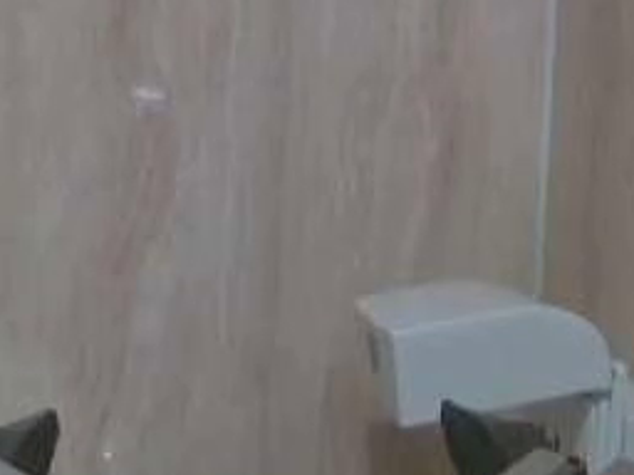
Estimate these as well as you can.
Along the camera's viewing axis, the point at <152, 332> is 50.9 centimeters out.
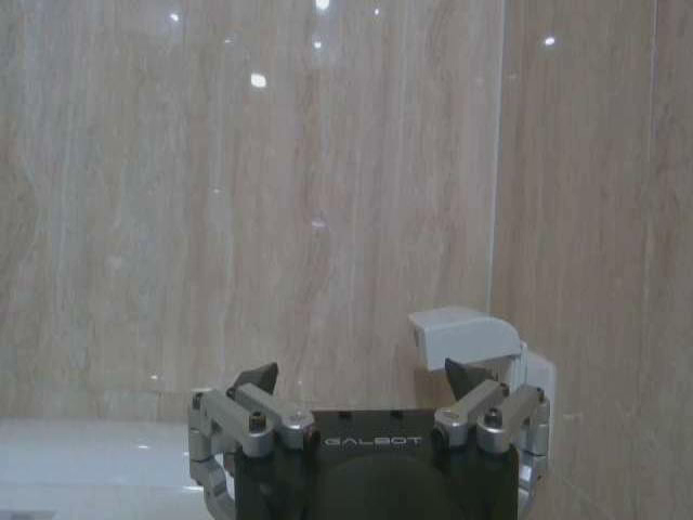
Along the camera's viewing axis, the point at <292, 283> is 51.3 centimeters out.
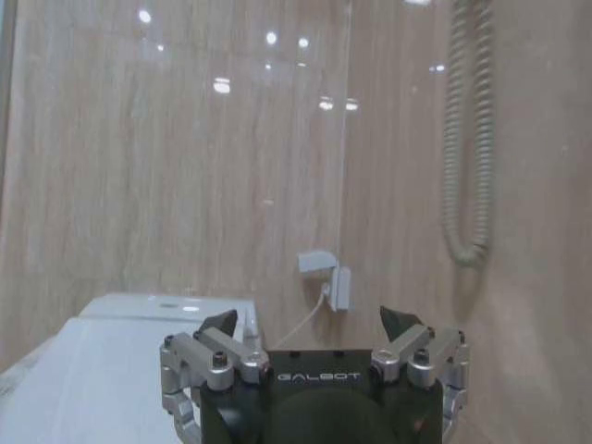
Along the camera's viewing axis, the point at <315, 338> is 95.8 centimeters out.
